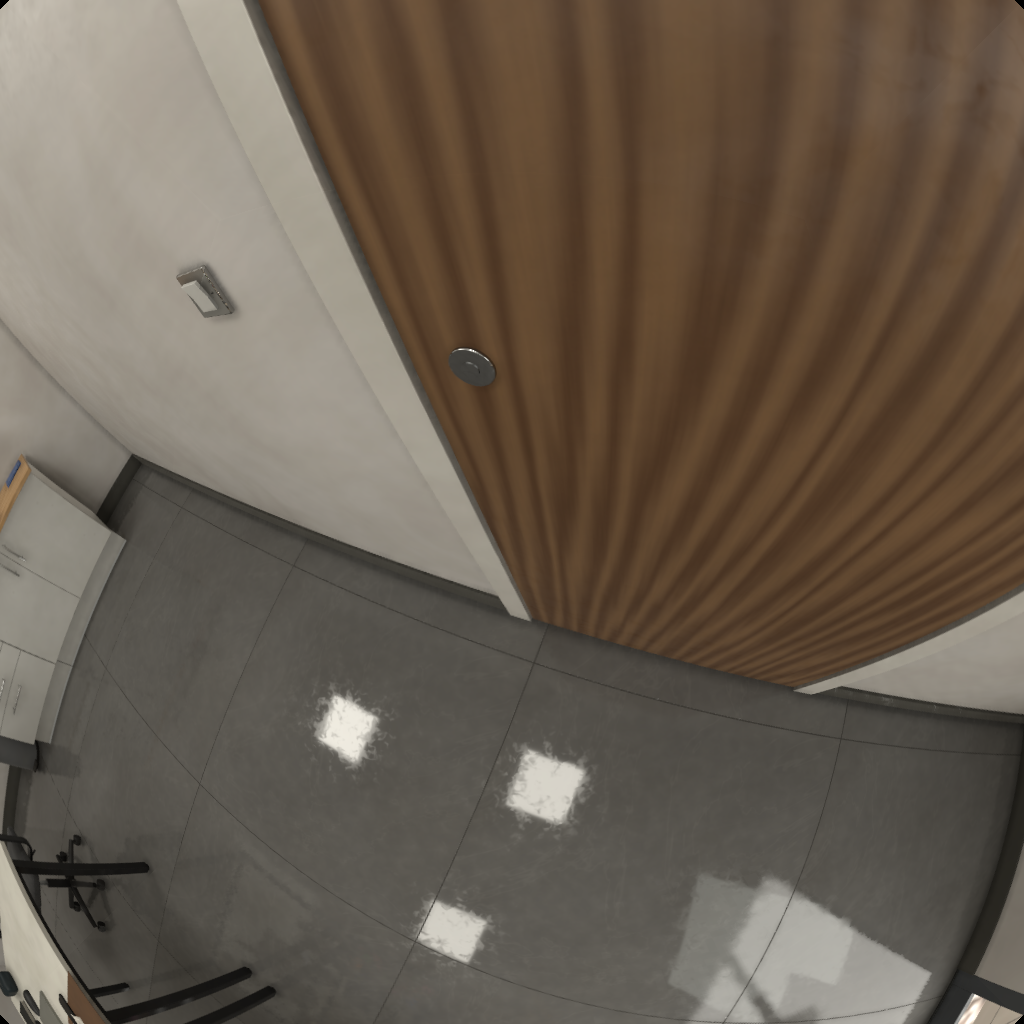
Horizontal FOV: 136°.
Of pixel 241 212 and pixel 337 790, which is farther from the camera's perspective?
pixel 337 790

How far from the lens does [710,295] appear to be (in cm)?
25.3

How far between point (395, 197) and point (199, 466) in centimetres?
166.0

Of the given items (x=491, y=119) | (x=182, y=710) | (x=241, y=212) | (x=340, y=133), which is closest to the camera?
(x=491, y=119)

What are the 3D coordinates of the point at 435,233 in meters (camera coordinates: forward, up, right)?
(0.286, 0.218, -0.060)

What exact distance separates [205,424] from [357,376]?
749mm

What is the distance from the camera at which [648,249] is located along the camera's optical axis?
0.242 m

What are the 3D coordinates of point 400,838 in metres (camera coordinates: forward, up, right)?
(1.021, -0.990, -0.338)

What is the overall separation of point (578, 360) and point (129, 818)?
8.206ft

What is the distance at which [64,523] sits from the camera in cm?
142.4

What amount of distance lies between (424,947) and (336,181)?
1690 millimetres

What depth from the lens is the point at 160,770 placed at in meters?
1.186

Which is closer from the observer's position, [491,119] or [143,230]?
[491,119]

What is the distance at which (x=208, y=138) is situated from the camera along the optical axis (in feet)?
0.741

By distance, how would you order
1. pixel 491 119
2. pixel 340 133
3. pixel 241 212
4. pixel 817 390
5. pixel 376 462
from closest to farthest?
pixel 491 119 < pixel 340 133 < pixel 817 390 < pixel 241 212 < pixel 376 462

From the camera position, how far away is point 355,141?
221 mm

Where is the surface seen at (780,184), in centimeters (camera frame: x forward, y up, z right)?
(16.3, 18.7, 15.4)

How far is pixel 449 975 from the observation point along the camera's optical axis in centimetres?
75.6

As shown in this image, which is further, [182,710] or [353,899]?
[182,710]

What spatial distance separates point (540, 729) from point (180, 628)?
1.637 m

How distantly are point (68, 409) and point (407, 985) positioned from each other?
3.307m

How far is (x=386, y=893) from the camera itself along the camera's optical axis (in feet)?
3.037

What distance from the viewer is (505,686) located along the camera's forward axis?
48.14 inches
